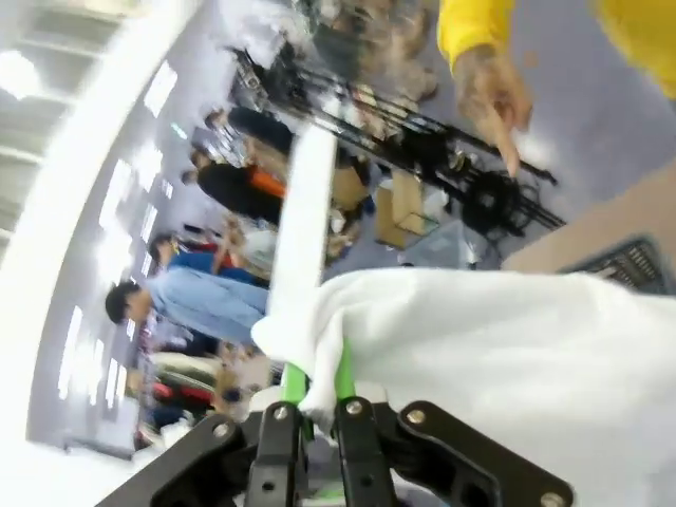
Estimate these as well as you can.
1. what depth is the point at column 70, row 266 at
About 114.8 in.
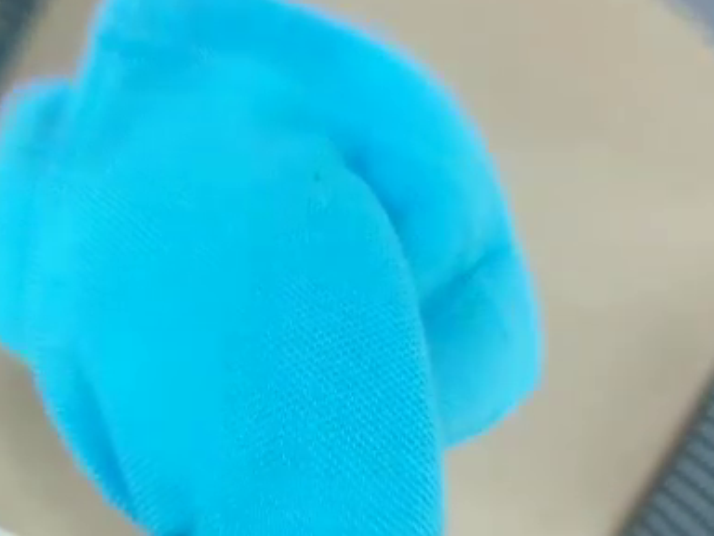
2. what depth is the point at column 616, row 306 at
About 19.1 in.
